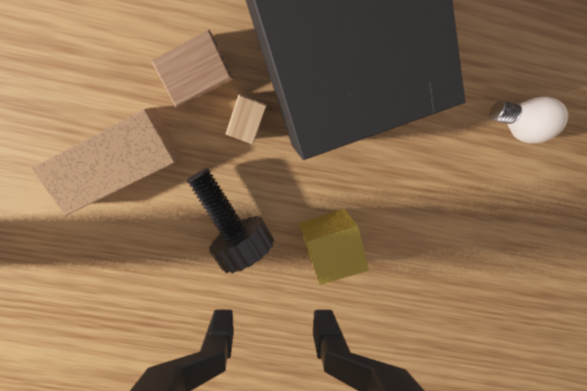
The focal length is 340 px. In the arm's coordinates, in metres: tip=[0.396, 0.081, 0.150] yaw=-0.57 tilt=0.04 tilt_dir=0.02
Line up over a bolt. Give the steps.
Bolt: at (237, 235)
Spot straight below the gripper: (261, 207)
Gap right in the picture ≈ -0.019 m
Gap up in the picture ≈ -0.011 m
Picture right, in the arm's axes = (cos(yaw), sin(yaw)) = (cos(-0.57), sin(-0.57)) = (0.842, -0.540)
Picture up, in the arm's axes = (-sin(yaw), cos(yaw)) = (0.540, 0.842)
Move = gap right × picture right + gap up × picture up = -0.019 × (0.842, -0.540) + (-0.011) × (0.540, 0.842) = (-0.022, 0.001) m
Goal = tip + move = (0.396, 0.081) + (-0.022, 0.001) = (0.374, 0.082) m
Distance to move = √((-0.022)² + 0.001²) = 0.022 m
Lined up before the move (within 0.02 m)? 0.022 ≥ 0.02, so no
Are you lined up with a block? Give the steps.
Block: at (334, 246)
Spot straight below the gripper: (261, 207)
Gap right in the picture ≈ 0.052 m
Gap up in the picture ≈ -0.019 m
Picture right, in the arm's axes = (cos(yaw), sin(yaw)) = (cos(-0.57), sin(-0.57)) = (0.842, -0.540)
Picture up, in the arm's axes = (-sin(yaw), cos(yaw)) = (0.540, 0.842)
Move = gap right × picture right + gap up × picture up = 0.052 × (0.842, -0.540) + (-0.019) × (0.540, 0.842) = (0.034, -0.044) m
Goal = tip + move = (0.396, 0.081) + (0.034, -0.044) = (0.430, 0.037) m
Distance to move = √(0.034² + (-0.044)²) = 0.056 m
Lined up (within 0.02 m)? 0.056 ≥ 0.02, so no
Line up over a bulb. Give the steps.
Bulb: at (531, 118)
Spot straight below the gripper: (261, 207)
Gap right in the picture ≈ 0.184 m
Gap up in the picture ≈ 0.070 m
Picture right, in the arm's axes = (cos(yaw), sin(yaw)) = (cos(-0.57), sin(-0.57)) = (0.842, -0.540)
Picture up, in the arm's axes = (-sin(yaw), cos(yaw)) = (0.540, 0.842)
Move = gap right × picture right + gap up × picture up = 0.184 × (0.842, -0.540) + 0.070 × (0.540, 0.842) = (0.193, -0.040) m
Goal = tip + move = (0.396, 0.081) + (0.193, -0.040) = (0.589, 0.041) m
Distance to move = √(0.193² + (-0.040)²) = 0.197 m
Lined up before the move (within 0.02 m)? 0.197 ≥ 0.02, so no
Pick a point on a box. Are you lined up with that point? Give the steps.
Box: at (109, 160)
Spot straight below the gripper: (261, 207)
Gap right in the picture ≈ -0.107 m
Gap up in the picture ≈ 0.046 m
Picture right, in the arm's axes = (cos(yaw), sin(yaw)) = (cos(-0.57), sin(-0.57)) = (0.842, -0.540)
Picture up, in the arm's axes = (-sin(yaw), cos(yaw)) = (0.540, 0.842)
Move = gap right × picture right + gap up × picture up = -0.107 × (0.842, -0.540) + 0.046 × (0.540, 0.842) = (-0.065, 0.097) m
Goal = tip + move = (0.396, 0.081) + (-0.065, 0.097) = (0.331, 0.178) m
Distance to move = √((-0.065)² + 0.097²) = 0.117 m
Lined up (within 0.02 m)? 0.117 ≥ 0.02, so no
